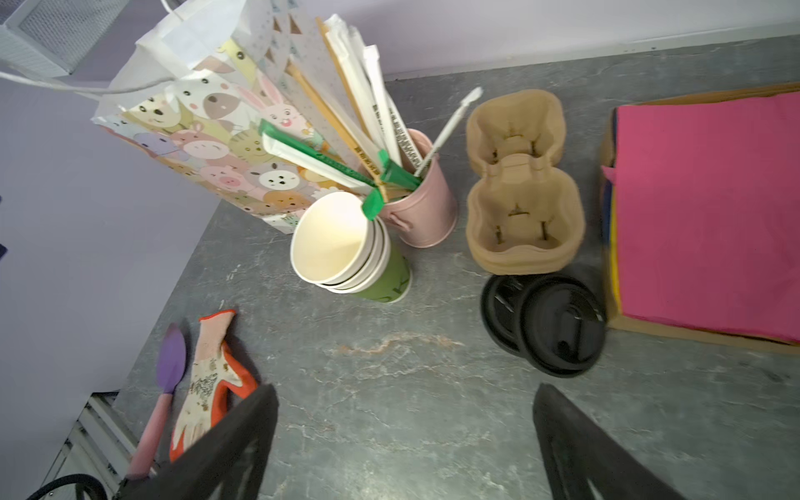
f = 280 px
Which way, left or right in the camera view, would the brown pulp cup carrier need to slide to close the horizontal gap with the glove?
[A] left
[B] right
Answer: [A] left
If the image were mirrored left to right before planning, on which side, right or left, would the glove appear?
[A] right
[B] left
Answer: [A] right
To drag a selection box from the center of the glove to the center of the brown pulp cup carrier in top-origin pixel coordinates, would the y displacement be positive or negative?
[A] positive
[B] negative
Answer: [B] negative
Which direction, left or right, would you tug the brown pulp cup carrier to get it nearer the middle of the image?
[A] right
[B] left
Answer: [B] left
